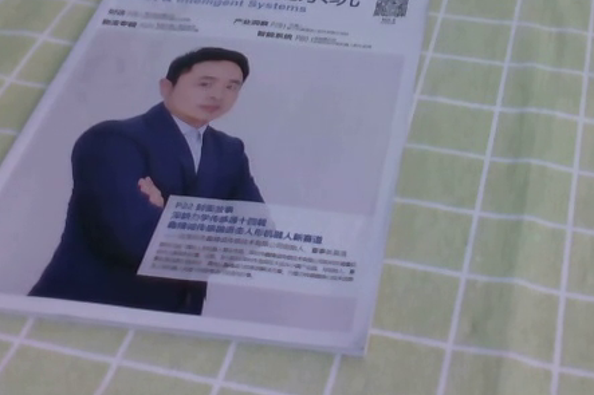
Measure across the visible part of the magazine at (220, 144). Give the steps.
True size ≈ 21.3 cm
Opposite edges: (29, 120), (398, 167)
Size in pixels = sqrt((398 - 29)^2 + (167 - 120)^2) = 372 px
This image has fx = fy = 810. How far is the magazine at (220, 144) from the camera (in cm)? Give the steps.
Distance = focal length * true size / size in pixels = 810 * 21.3 / 372 = 46.4 cm
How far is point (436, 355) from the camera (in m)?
0.36
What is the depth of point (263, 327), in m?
0.38
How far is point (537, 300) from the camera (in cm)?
38.4
